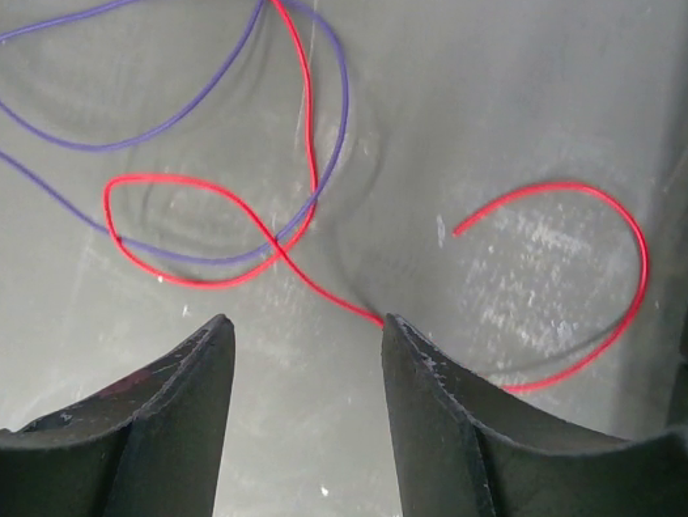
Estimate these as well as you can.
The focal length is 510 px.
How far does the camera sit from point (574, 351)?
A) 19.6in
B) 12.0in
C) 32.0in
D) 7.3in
D
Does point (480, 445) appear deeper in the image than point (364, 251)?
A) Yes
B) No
B
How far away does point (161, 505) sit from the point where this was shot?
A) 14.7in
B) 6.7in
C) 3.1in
C
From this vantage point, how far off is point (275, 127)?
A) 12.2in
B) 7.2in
B
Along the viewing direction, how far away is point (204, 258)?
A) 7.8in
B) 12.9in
A
